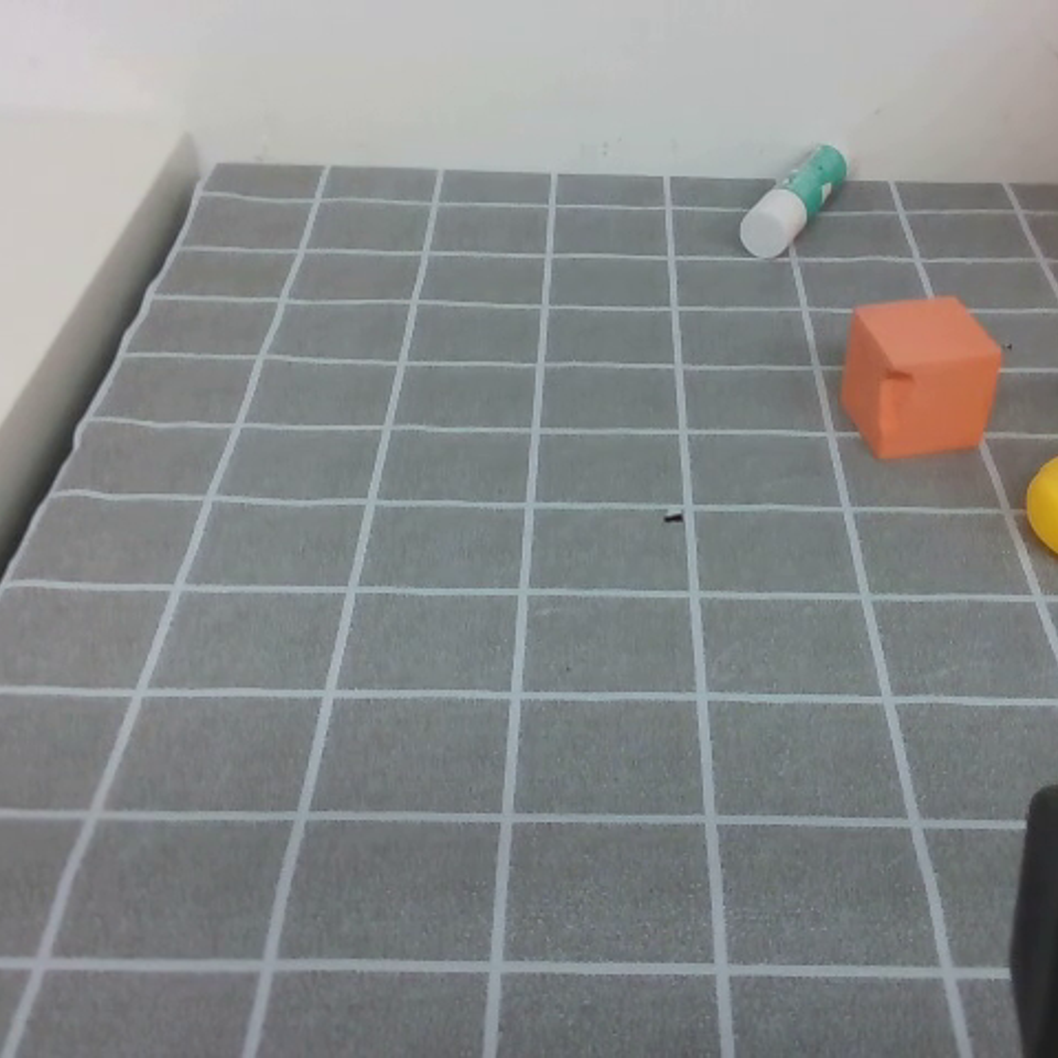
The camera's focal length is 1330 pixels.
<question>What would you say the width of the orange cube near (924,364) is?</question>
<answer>5.0 centimeters</answer>
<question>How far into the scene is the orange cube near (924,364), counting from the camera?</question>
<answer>40.7 centimeters</answer>
